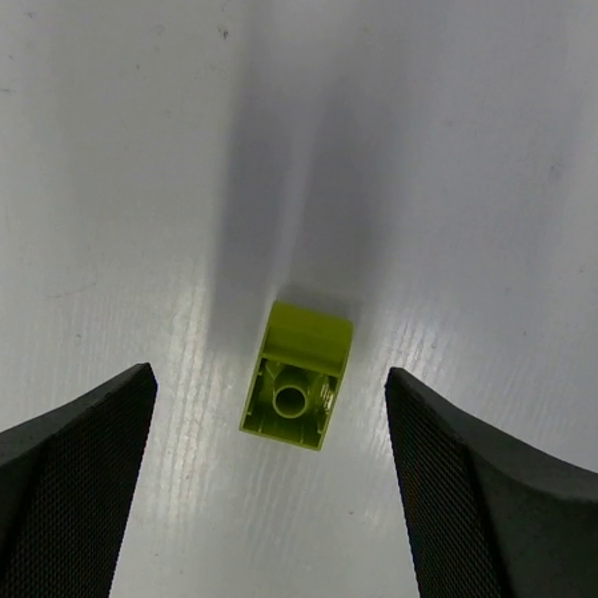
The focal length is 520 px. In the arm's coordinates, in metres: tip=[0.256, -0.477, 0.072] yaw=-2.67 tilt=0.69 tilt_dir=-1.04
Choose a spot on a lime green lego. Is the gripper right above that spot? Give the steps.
Lime green lego: pixel (297, 376)
Spot straight below the gripper: (277, 345)
Error right in the image ≈ 0.008 m
Error up in the image ≈ -0.012 m
Image right, in the arm's axes = (cos(yaw), sin(yaw)) = (cos(-2.67), sin(-2.67)) = (-0.891, -0.454)
Image up, in the arm's axes = (-sin(yaw), cos(yaw)) = (0.454, -0.891)
Move = error right × image right + error up × image up = 0.008 × (-0.891, -0.454) + (-0.012) × (0.454, -0.891) = (-0.013, 0.007) m
Target = tip + move = (0.256, -0.477) + (-0.013, 0.007) = (0.243, -0.470) m
Length of the move = √((-0.013)² + 0.007²) = 0.015 m
Lined up (within 0.02 m)? 0.015 < 0.02, so yes
